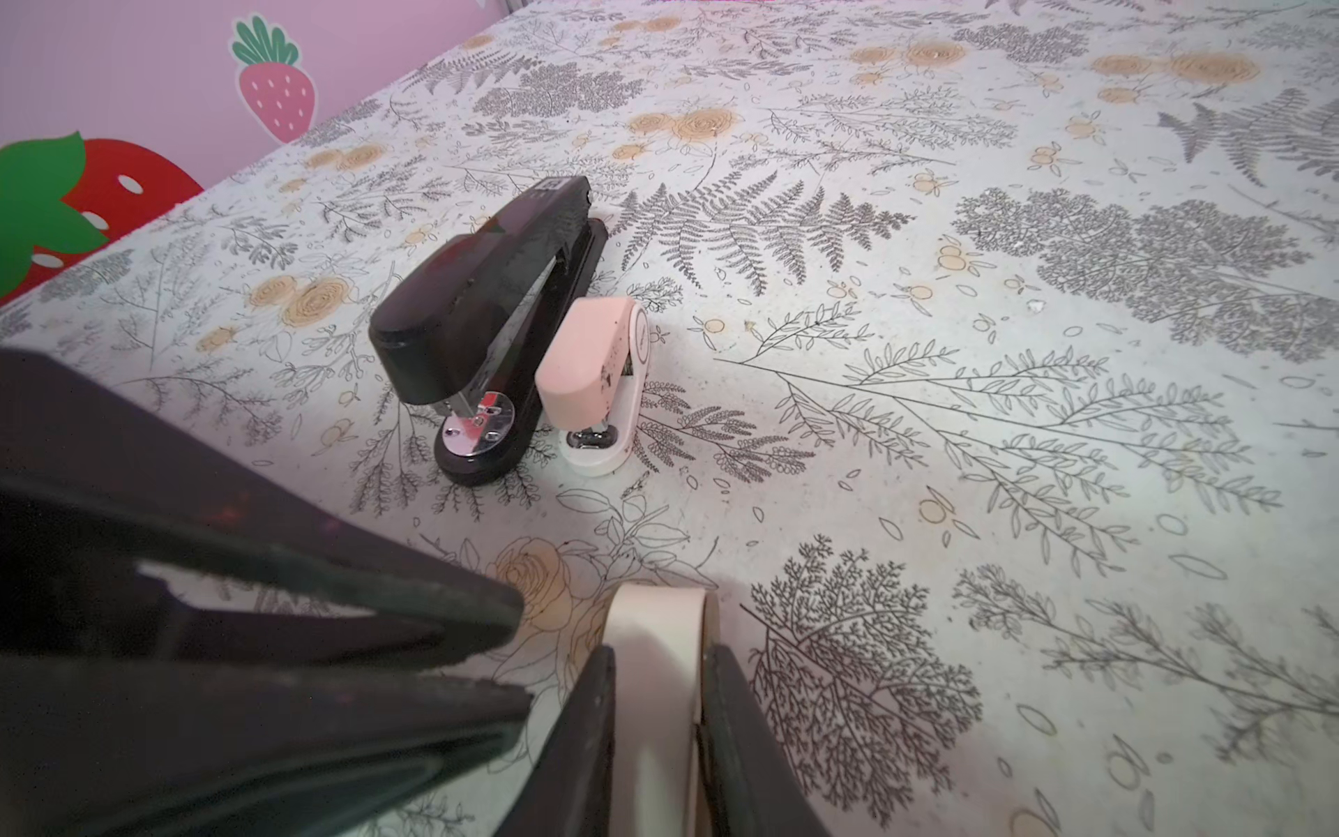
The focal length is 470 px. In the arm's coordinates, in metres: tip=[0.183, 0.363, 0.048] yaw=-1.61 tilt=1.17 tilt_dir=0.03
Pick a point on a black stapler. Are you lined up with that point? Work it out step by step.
Black stapler: pixel (492, 311)
Where the gripper would land, going straight down: (660, 681)
Offset right in the image: about -0.056 m
Offset up in the image: about 0.107 m
Image right, in the arm's axes = (cos(yaw), sin(yaw)) = (cos(-1.61), sin(-1.61)) = (-0.039, -0.999)
Image up, in the arm's axes = (-sin(yaw), cos(yaw)) = (0.999, -0.039)
Move = offset right * image right + offset up * image up = -0.056 * (-0.039, -0.999) + 0.107 * (0.999, -0.039) = (0.109, 0.052) m
Target = tip + move = (0.183, 0.363) + (0.109, 0.052) = (0.292, 0.415) m
Length of the move = sqrt(0.109^2 + 0.052^2) = 0.121 m
Lined up (within 0.02 m)? 0.121 >= 0.02, so no
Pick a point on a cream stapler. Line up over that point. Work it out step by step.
Cream stapler: pixel (653, 616)
Where the gripper would land, going straight down: (660, 681)
Offset right in the image: about -0.003 m
Offset up in the image: about 0.013 m
Image right, in the arm's axes = (cos(yaw), sin(yaw)) = (cos(-1.61), sin(-1.61)) = (-0.039, -0.999)
Image up, in the arm's axes = (-sin(yaw), cos(yaw)) = (0.999, -0.039)
Move = offset right * image right + offset up * image up = -0.003 * (-0.039, -0.999) + 0.013 * (0.999, -0.039) = (0.013, 0.002) m
Target = tip + move = (0.183, 0.363) + (0.013, 0.002) = (0.196, 0.365) m
Length of the move = sqrt(0.013^2 + 0.002^2) = 0.013 m
Lined up already (within 0.02 m)? 0.013 < 0.02, so yes
